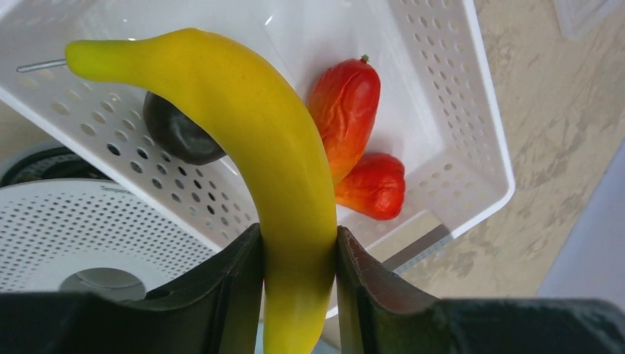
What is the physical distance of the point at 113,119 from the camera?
18.4 centimetres

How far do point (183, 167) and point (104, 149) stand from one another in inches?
2.50

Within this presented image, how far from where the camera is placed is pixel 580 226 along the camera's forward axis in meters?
0.493

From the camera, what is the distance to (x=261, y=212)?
11.8 centimetres

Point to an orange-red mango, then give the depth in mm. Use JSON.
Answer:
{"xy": [344, 110], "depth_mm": 214}

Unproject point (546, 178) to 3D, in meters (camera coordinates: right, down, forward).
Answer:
(0.295, -0.001, 0.403)

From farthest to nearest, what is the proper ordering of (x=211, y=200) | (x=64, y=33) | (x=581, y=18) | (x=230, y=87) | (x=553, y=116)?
1. (x=553, y=116)
2. (x=581, y=18)
3. (x=211, y=200)
4. (x=64, y=33)
5. (x=230, y=87)

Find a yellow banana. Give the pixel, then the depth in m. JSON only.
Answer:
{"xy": [280, 170], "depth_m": 0.106}

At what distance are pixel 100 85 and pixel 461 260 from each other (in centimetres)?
45.9

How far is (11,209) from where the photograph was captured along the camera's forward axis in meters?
0.177

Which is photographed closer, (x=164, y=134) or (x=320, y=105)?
(x=164, y=134)

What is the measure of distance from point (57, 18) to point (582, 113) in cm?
47.8

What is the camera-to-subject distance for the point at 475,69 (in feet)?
0.640

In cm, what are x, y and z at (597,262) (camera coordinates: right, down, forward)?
(44.3, 13.0, 49.5)

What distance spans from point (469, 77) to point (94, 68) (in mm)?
203

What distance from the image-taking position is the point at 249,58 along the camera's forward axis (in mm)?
102

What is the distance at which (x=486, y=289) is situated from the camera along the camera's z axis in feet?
1.699

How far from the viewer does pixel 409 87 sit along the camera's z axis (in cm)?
27.5

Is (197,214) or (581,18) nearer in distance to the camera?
(197,214)

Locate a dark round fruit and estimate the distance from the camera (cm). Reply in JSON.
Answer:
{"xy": [176, 134], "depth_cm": 18.5}
